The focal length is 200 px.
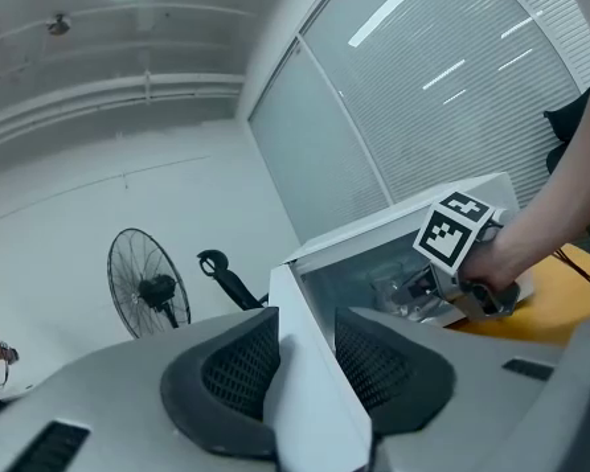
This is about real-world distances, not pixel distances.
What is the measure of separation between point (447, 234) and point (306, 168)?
4.653 feet

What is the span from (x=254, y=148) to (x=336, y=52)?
125.3cm

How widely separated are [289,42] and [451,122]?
1.266m

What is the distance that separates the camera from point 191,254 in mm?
1613

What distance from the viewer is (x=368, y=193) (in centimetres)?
116.4

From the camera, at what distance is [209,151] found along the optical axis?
184.0 cm

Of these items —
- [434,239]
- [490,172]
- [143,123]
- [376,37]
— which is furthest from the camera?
[143,123]

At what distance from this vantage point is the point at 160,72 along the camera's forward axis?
4.857 ft

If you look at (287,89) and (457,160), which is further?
(287,89)

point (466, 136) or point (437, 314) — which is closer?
point (437, 314)

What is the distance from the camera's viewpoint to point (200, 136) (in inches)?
71.94

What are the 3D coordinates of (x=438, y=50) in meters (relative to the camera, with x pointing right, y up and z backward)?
(0.644, 0.817, -0.542)

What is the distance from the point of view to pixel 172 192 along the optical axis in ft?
5.360

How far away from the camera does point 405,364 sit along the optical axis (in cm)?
6.7

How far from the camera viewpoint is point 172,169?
1661mm

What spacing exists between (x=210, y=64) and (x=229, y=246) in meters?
2.138

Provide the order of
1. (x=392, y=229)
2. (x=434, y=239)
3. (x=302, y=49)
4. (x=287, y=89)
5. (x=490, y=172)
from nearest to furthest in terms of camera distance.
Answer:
(x=434, y=239)
(x=392, y=229)
(x=490, y=172)
(x=302, y=49)
(x=287, y=89)

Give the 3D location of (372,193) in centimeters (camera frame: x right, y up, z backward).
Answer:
(47.0, 25.2, -114.3)

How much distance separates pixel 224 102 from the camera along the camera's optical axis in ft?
6.611

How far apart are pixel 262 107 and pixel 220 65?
1.035 metres

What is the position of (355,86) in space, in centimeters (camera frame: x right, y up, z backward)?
(34.3, 85.9, -93.5)

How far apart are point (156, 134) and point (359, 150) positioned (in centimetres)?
192.1

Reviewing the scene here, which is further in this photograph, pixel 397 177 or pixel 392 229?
pixel 397 177
